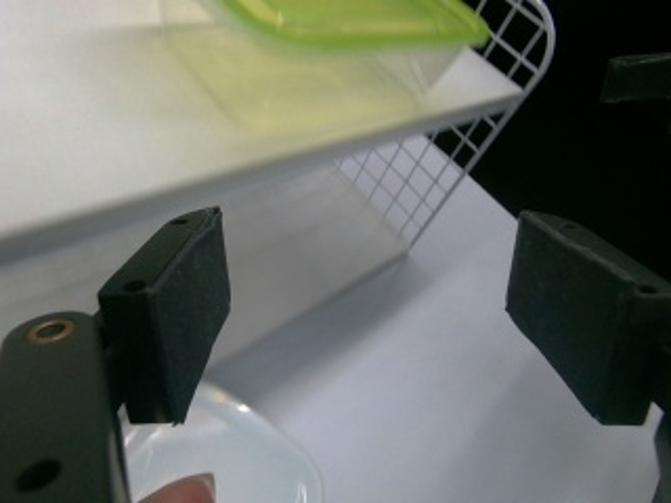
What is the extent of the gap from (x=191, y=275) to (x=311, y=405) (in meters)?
0.278

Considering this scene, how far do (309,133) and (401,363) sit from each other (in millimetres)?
249

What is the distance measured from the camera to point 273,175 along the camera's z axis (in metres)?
0.195

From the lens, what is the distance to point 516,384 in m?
0.424

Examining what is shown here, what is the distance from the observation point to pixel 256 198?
0.434 metres

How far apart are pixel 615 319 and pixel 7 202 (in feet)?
0.505

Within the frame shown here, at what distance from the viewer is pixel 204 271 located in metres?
0.092

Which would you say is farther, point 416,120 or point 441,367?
point 441,367

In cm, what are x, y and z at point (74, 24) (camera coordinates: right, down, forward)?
(-11.8, -10.3, 20.5)

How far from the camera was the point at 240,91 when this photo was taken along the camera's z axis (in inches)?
7.44

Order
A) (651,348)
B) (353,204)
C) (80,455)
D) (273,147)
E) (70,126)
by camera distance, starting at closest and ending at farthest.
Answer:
1. (80,455)
2. (651,348)
3. (70,126)
4. (273,147)
5. (353,204)

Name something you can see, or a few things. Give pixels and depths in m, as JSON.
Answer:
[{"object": "green-lidded box", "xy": [347, 32], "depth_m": 0.178}]

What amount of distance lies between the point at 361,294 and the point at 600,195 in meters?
0.578

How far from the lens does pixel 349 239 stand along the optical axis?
0.443 m

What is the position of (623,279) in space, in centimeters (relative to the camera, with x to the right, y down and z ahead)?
(4.8, 0.5, 7.4)

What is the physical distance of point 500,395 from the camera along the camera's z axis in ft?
1.340

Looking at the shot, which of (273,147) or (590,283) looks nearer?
(590,283)

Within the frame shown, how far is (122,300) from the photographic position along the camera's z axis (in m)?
0.070
